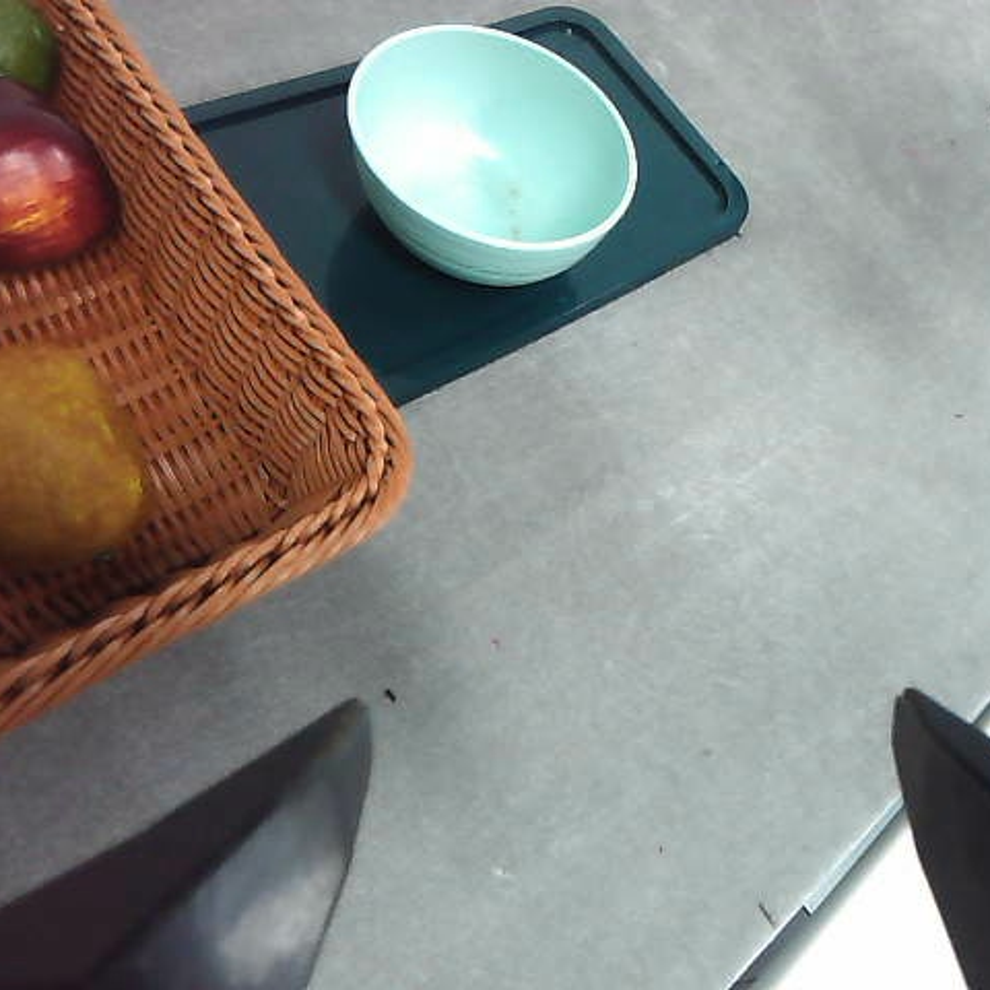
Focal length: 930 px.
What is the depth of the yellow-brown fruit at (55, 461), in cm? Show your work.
Real span ~ 6.9 cm
Opposite edges: (55, 347), (55, 562)
Span in pixels = 562 - 347 = 215 px
Distance = focal length * real span / span in pixels = 930 * 6.9 / 215 = 29.8 cm
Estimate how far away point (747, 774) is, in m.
0.37
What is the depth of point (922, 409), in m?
0.49
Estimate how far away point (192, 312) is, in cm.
34.3
